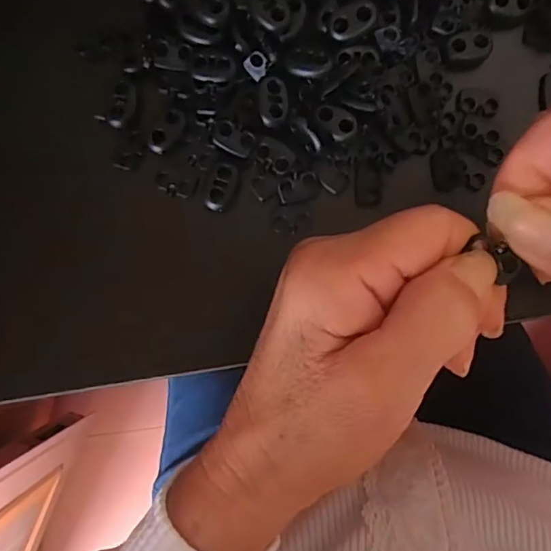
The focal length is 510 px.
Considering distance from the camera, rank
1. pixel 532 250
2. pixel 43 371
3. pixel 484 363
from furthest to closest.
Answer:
pixel 43 371, pixel 484 363, pixel 532 250

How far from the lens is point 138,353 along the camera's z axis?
0.588m

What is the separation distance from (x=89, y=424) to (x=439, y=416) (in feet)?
2.165

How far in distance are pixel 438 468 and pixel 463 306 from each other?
8.23 inches

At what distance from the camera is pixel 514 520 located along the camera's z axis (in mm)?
292

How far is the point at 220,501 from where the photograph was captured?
0.168m

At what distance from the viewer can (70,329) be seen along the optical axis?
20.82 inches

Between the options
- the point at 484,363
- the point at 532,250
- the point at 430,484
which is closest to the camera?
the point at 532,250

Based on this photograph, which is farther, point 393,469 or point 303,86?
point 393,469

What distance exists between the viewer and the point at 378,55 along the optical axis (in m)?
0.221

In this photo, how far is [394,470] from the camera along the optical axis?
0.309 meters

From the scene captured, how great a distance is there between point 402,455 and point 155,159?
0.235 metres

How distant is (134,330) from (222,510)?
1.457 ft

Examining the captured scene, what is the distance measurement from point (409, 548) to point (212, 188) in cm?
20.8

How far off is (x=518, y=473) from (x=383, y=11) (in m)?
0.299

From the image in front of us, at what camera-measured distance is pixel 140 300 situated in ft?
1.929

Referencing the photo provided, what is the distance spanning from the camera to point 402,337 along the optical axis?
0.141 metres

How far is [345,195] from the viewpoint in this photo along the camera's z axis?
22.6 centimetres

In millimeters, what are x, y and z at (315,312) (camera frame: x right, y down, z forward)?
(12, 11, 148)

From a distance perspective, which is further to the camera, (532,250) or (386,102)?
(386,102)

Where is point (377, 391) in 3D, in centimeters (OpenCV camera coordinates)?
(2.8, 3.2, 14.0)

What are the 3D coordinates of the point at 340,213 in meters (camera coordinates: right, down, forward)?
(0.029, -0.028, 0.228)
